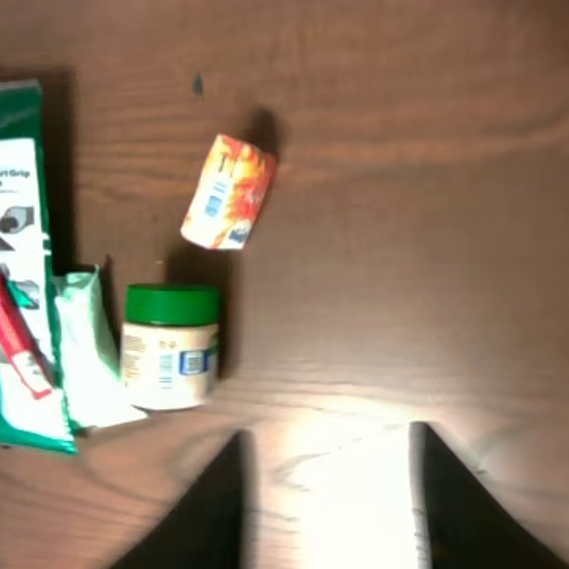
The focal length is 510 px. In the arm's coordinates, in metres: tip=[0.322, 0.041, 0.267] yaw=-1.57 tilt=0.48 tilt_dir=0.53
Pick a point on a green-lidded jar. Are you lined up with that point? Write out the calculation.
Green-lidded jar: at (171, 310)
Where the gripper would land: (424, 327)
Error right in the picture: about -0.163 m
Error up in the picture: about 0.011 m
Picture right, in the arm's axes = (cos(yaw), sin(yaw)) = (cos(-1.57), sin(-1.57)) = (0.001, -1.000)
Picture up, in the arm's axes = (-sin(yaw), cos(yaw)) = (1.000, 0.001)
Move = error right * picture right + error up * picture up = -0.163 * (0.001, -1.000) + 0.011 * (1.000, 0.001) = (0.011, 0.163) m
Goal = tip + move = (0.322, 0.041) + (0.011, 0.163) = (0.333, 0.204) m
Distance to move = sqrt(0.011^2 + 0.163^2) = 0.163 m
Lined up (within 0.02 m)? 0.163 >= 0.02, so no
